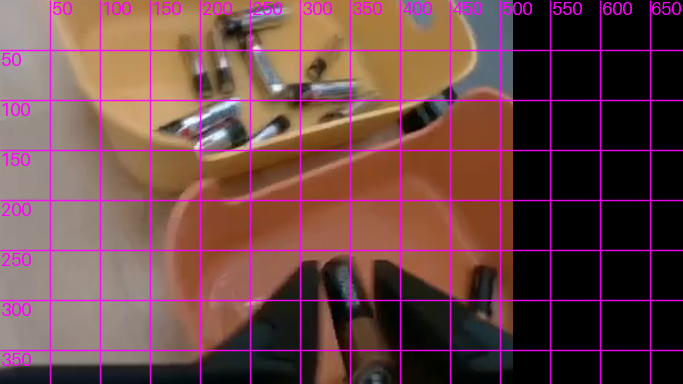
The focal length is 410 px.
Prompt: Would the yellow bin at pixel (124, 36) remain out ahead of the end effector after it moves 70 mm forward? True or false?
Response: True.

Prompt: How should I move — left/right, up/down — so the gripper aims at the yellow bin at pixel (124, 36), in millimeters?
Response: Left: 115 mm and up: 63 mm.

